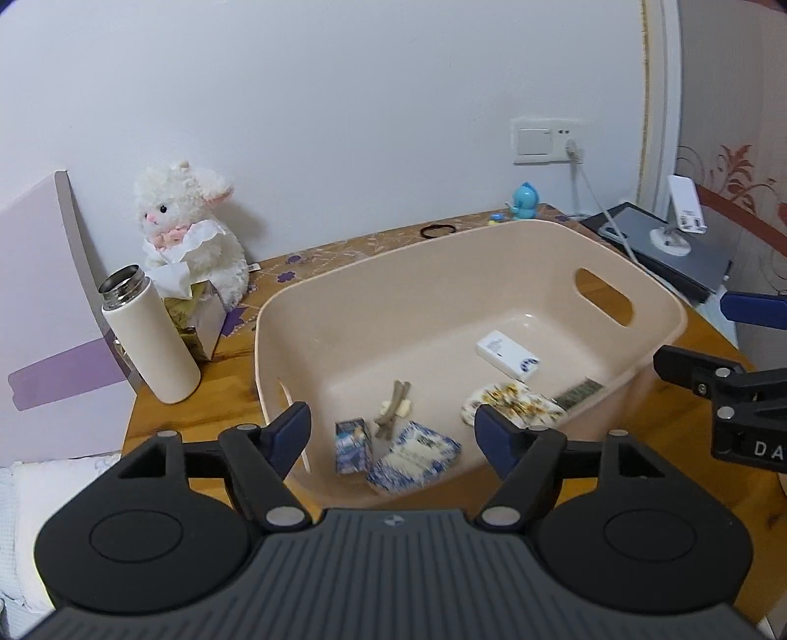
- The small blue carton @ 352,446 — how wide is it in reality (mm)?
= 29
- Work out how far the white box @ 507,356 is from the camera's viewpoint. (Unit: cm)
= 34.5
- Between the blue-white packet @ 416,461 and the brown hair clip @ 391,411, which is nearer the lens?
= blue-white packet
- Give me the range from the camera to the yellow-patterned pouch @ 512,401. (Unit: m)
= 0.291
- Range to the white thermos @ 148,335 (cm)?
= 31.0
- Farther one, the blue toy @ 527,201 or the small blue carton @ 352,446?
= blue toy
